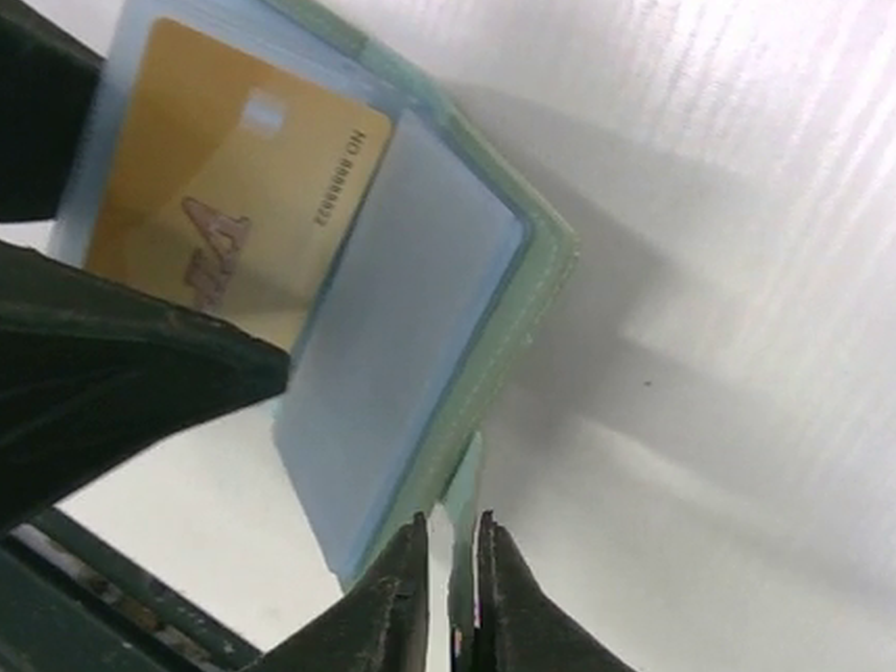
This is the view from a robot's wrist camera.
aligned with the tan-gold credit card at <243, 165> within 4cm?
No.
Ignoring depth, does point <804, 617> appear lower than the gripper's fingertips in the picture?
Yes.
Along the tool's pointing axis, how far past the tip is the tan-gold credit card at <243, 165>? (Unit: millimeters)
82
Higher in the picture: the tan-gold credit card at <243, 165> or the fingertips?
The tan-gold credit card at <243, 165>.
